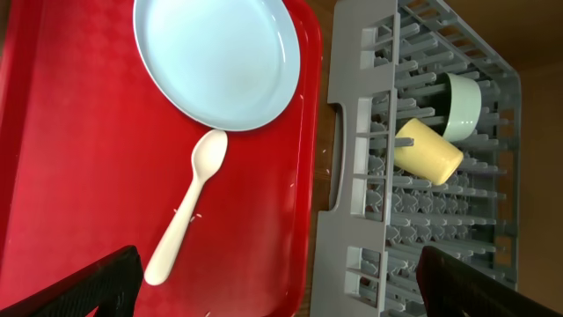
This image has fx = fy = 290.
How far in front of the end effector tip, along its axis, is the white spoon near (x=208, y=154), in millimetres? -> 193
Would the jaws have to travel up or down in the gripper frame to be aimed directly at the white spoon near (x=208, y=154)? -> down
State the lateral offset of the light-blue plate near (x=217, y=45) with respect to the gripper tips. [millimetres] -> 70 left
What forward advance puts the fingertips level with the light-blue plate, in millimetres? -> 259
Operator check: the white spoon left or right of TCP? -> left
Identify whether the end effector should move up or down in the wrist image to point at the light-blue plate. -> up
